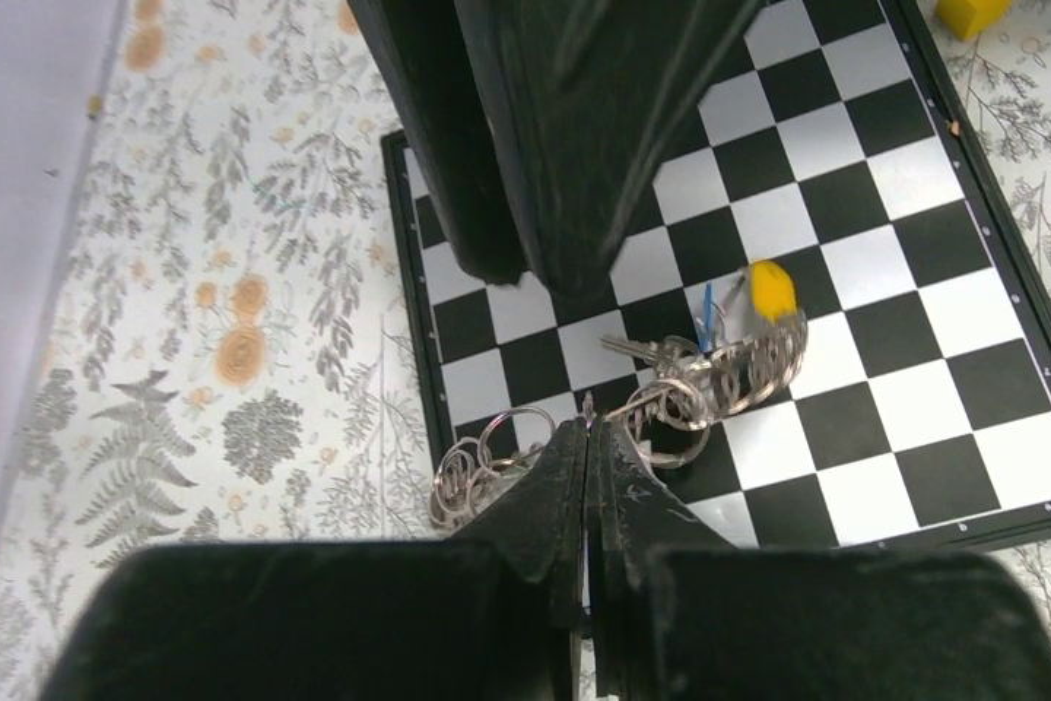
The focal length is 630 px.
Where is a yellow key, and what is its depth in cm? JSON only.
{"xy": [772, 291], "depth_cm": 31.1}
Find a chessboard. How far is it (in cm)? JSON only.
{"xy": [927, 444], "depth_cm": 28.5}
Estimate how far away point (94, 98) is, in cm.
51.9
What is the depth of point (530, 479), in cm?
10.2
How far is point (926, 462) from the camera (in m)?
0.28
